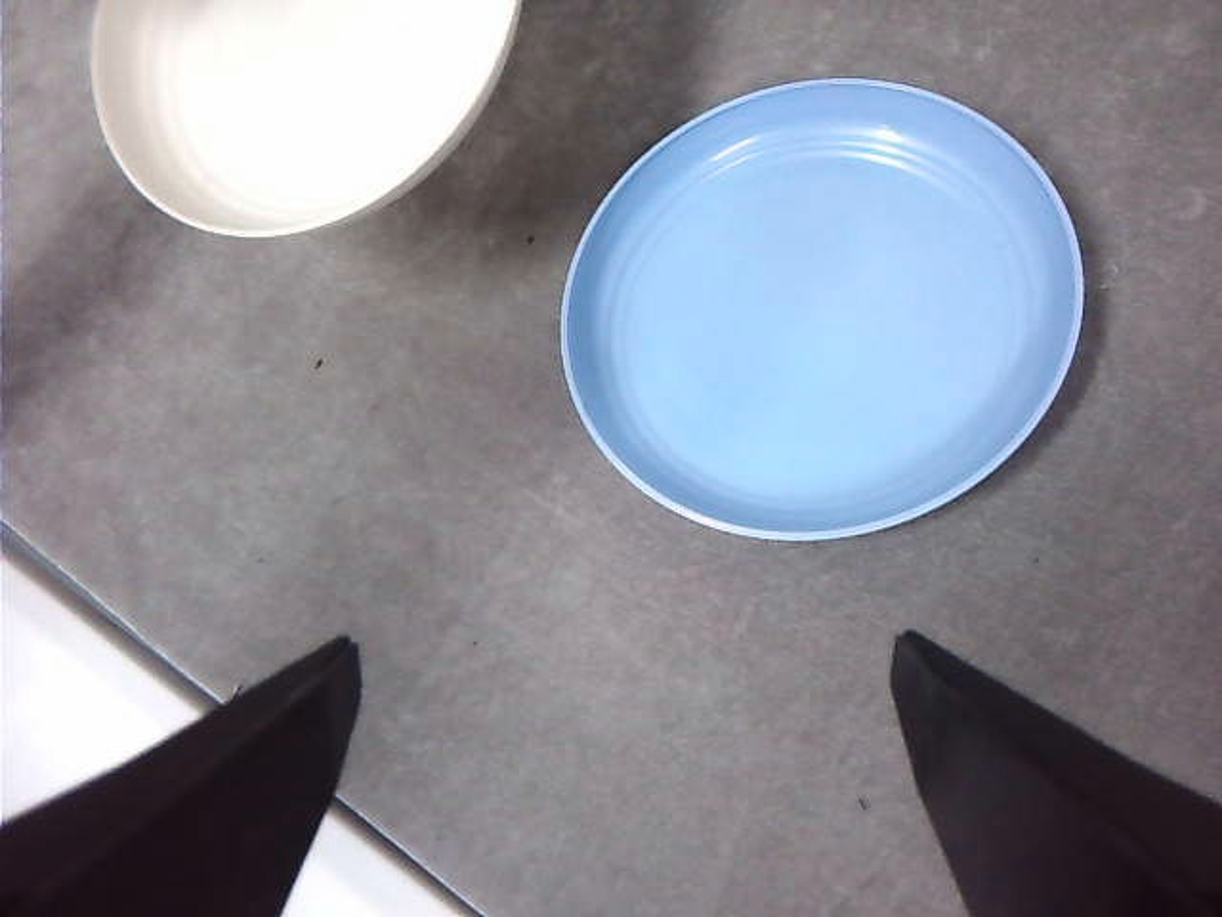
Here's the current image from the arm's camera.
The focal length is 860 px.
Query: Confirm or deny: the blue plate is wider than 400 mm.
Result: No
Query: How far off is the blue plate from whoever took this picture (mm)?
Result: 354 mm
